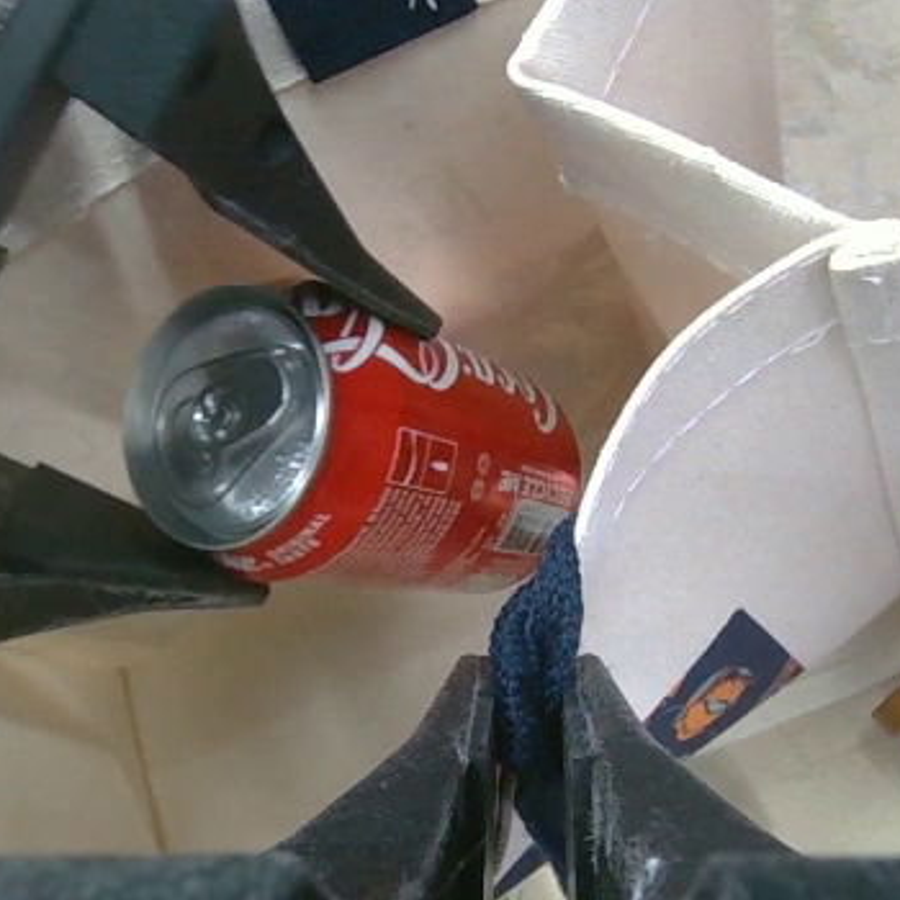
How far should I advance the hand so its fingertips are level with the red Coke can (inches)?
Answer:
2.4 in.
Find the left/right offset of the red Coke can relative to the tips of the gripper. Answer in inches.
Answer:
1.7 in to the left.
